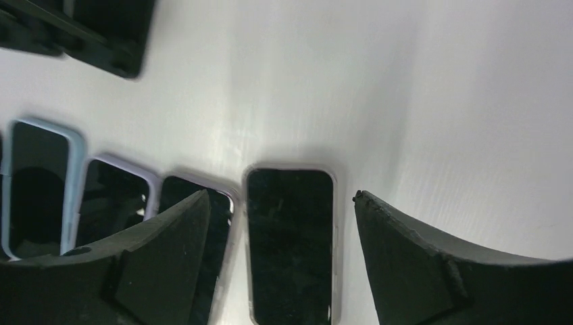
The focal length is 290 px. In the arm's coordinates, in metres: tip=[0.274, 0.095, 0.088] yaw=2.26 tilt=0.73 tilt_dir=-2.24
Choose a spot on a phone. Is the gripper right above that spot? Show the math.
Phone: at (289, 193)
Where the gripper would land: (302, 167)
Gap right in the image ≈ -0.010 m
Gap up in the image ≈ -0.022 m
Image right, in the arm's axes = (cos(yaw), sin(yaw)) = (cos(2.26), sin(2.26)) = (-0.636, 0.772)
Image up, in the arm's axes = (-sin(yaw), cos(yaw)) = (-0.772, -0.636)
Move = gap right × image right + gap up × image up = -0.010 × (-0.636, 0.772) + (-0.022) × (-0.772, -0.636) = (0.023, 0.006) m
Goal = tip + move = (0.274, 0.095) + (0.023, 0.006) = (0.297, 0.101) m
Length of the move = √(0.023² + 0.006²) = 0.024 m
Lined up (within 0.02 m)? 0.024 ≥ 0.02, so no
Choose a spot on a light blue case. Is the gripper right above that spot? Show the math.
Light blue case: at (76, 150)
Where the gripper would land: (302, 167)
Gap right in the image ≈ -0.205 m
Gap up in the image ≈ 0.009 m
Image right, in the arm's axes = (cos(yaw), sin(yaw)) = (cos(2.26), sin(2.26)) = (-0.636, 0.772)
Image up, in the arm's axes = (-sin(yaw), cos(yaw)) = (-0.772, -0.636)
Move = gap right × image right + gap up × image up = -0.205 × (-0.636, 0.772) + 0.009 × (-0.772, -0.636) = (0.123, -0.164) m
Goal = tip + move = (0.274, 0.095) + (0.123, -0.164) = (0.397, -0.069) m
Length of the move = √(0.123² + (-0.164)²) = 0.205 m
Lined up (within 0.02 m)? 0.205 ≥ 0.02, so no
